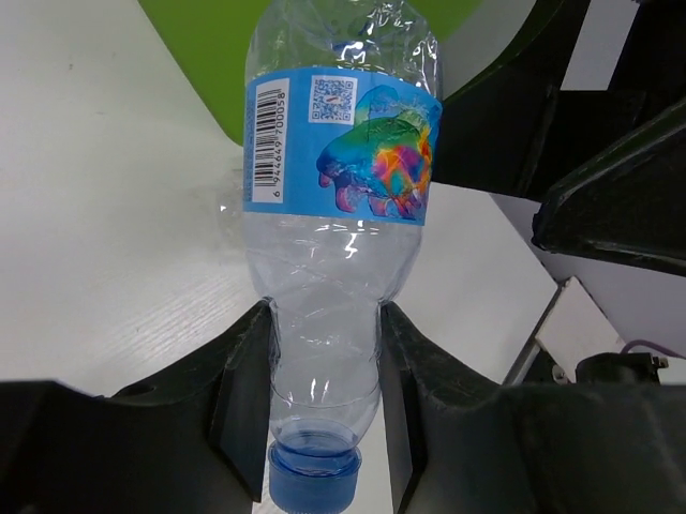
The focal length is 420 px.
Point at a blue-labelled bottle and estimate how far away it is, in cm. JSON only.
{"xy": [344, 107], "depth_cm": 10.4}
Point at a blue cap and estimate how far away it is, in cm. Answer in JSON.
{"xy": [308, 484], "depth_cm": 12.0}
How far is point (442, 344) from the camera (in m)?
0.467
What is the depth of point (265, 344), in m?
0.117
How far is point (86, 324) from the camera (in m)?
0.287
